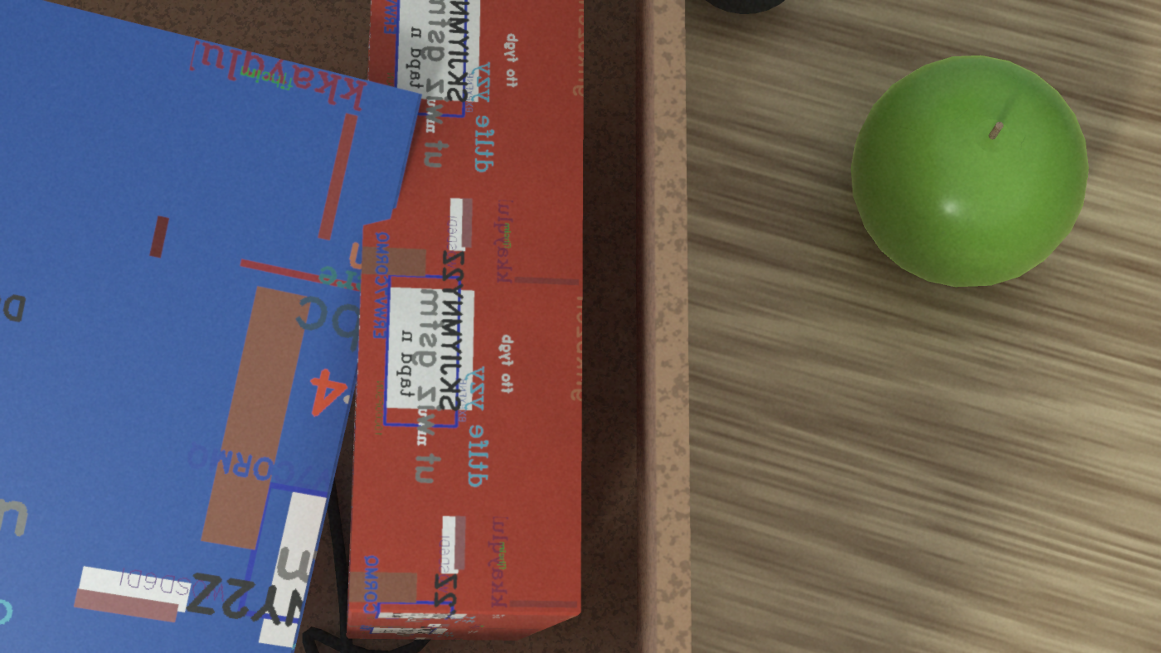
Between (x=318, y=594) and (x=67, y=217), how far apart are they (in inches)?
8.04

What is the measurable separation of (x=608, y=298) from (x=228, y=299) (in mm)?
198

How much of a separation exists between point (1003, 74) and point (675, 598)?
0.268m

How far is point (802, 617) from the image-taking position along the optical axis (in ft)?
1.928

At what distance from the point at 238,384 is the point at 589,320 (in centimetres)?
18.9

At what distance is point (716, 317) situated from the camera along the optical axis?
61.3 centimetres

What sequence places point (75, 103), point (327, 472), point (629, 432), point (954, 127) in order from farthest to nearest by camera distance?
1. point (629, 432)
2. point (954, 127)
3. point (327, 472)
4. point (75, 103)

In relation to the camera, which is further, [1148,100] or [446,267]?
[1148,100]

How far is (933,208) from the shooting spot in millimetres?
554

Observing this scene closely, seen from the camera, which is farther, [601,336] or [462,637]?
[601,336]

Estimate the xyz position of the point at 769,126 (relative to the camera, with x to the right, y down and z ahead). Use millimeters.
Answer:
(72, -76, 630)

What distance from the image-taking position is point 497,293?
0.451 m

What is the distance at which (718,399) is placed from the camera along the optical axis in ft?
1.989

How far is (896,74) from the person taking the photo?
2.082 ft

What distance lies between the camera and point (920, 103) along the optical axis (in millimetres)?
559

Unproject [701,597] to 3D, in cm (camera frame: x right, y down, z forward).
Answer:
(4.3, 9.7, 59.0)

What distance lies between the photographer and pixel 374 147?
0.448 m
